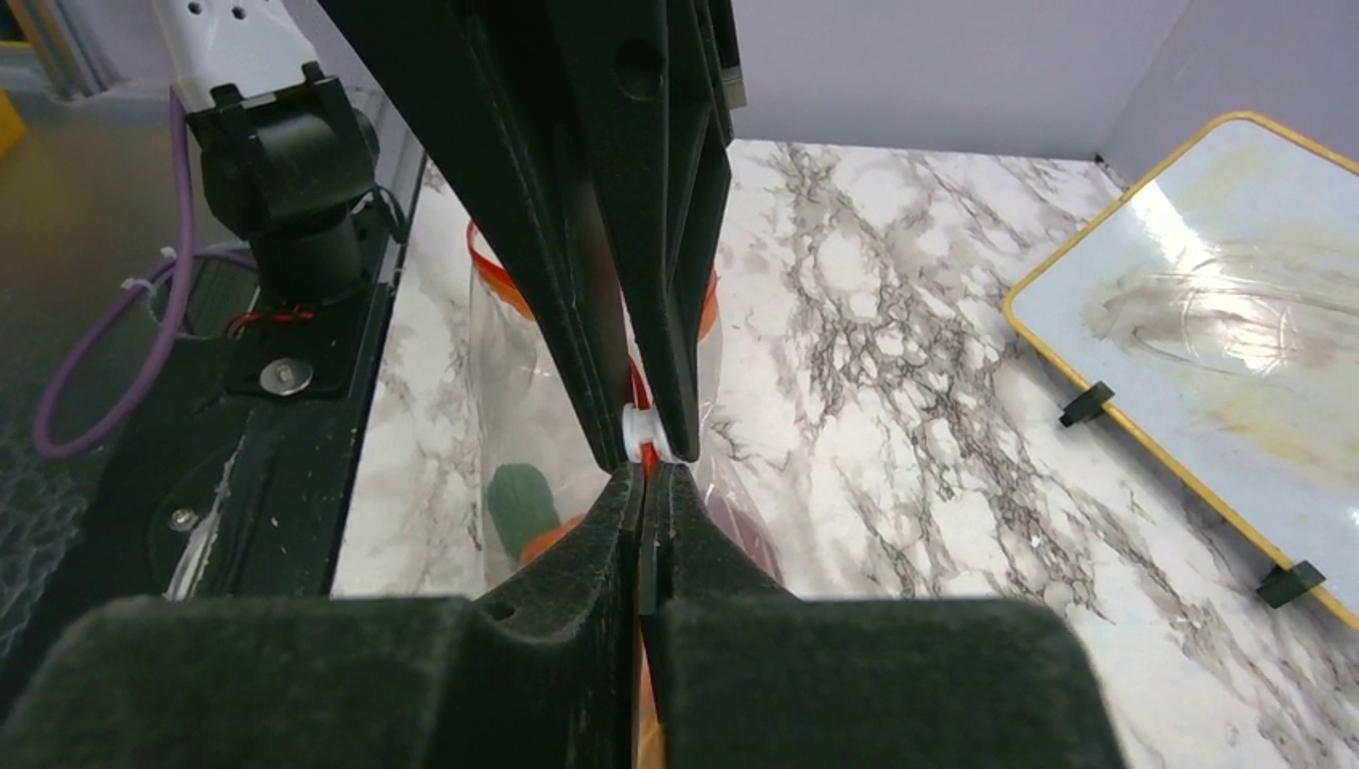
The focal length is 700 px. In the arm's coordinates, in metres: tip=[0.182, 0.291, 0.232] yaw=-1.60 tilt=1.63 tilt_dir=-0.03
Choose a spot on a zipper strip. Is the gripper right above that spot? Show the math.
Zipper strip: pixel (648, 455)
Spot straight below the gripper: (596, 764)
Gap right in the image: about -0.002 m
Gap up in the image: about 0.001 m
Image right, in the arm's axes = (cos(yaw), sin(yaw)) = (cos(-1.60), sin(-1.60)) = (-0.029, -1.000)
Image up, in the arm's axes = (-sin(yaw), cos(yaw)) = (1.000, -0.029)
Move = gap right * image right + gap up * image up = -0.002 * (-0.029, -1.000) + 0.001 * (1.000, -0.029) = (0.001, 0.002) m
New position = tip + move = (0.182, 0.291) + (0.001, 0.002) = (0.183, 0.293) m
Distance to move = sqrt(0.001^2 + 0.002^2) = 0.002 m
Lined up (within 0.02 m)? 0.002 < 0.02, so yes
